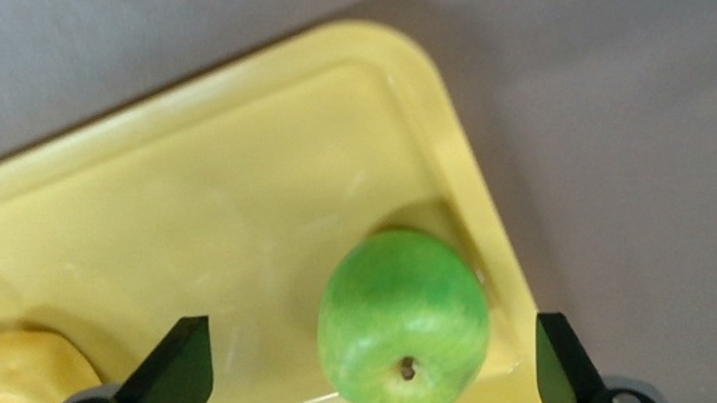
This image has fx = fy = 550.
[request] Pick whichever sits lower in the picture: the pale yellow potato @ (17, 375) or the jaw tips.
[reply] The pale yellow potato @ (17, 375)
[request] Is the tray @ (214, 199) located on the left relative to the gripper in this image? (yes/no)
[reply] Yes
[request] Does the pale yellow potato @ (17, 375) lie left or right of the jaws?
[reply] Left
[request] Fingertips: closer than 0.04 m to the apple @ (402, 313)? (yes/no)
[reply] No
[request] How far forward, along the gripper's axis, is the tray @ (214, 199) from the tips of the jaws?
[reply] 12.0 cm
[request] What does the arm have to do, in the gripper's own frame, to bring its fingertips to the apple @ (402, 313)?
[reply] 0.8 cm right / 2.8 cm down / 6.5 cm forward
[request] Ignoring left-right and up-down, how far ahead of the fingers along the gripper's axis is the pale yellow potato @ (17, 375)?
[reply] 12.9 cm
